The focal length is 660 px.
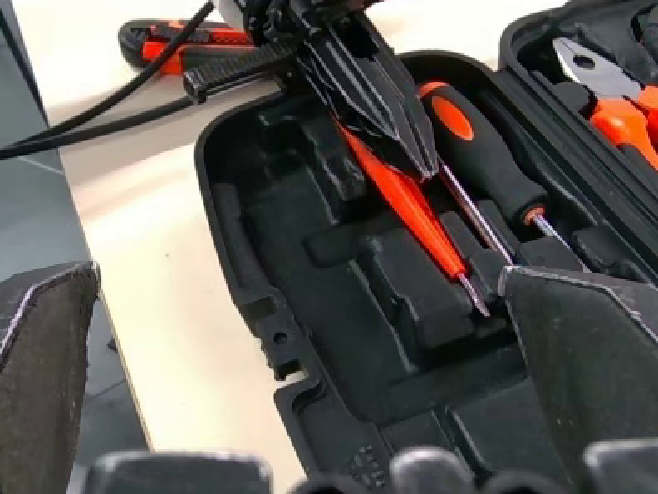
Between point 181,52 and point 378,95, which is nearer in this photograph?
point 378,95

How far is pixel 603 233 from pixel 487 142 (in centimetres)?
5.9

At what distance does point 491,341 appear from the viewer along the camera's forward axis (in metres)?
0.236

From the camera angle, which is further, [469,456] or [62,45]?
[62,45]

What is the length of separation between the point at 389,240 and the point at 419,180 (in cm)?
2.7

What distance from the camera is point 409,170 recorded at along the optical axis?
260 mm

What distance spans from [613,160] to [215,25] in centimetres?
21.3

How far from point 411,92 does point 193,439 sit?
0.155 meters

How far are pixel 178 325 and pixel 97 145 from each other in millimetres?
123

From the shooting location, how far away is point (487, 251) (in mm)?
248

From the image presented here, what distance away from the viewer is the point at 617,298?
79 mm

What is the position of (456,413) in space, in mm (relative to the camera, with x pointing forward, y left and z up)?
(212, -40, -52)

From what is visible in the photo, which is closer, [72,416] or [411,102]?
[72,416]

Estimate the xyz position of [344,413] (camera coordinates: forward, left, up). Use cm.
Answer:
(21.0, -0.5, -5.2)

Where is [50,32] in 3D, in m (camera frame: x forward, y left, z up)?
(0.395, 0.171, 0.133)

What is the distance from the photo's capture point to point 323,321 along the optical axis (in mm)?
249

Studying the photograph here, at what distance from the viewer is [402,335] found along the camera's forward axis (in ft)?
0.789

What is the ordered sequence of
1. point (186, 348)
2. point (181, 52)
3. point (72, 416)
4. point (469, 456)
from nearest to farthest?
point (72, 416) < point (469, 456) < point (186, 348) < point (181, 52)

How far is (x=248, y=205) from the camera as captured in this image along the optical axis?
0.929ft

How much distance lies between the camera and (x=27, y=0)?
0.423 meters

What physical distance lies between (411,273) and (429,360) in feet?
0.104

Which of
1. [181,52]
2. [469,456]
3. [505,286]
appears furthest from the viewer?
[181,52]

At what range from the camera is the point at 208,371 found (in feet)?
0.795
